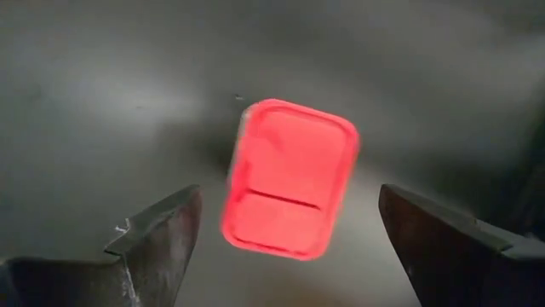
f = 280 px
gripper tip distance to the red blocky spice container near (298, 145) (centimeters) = 2
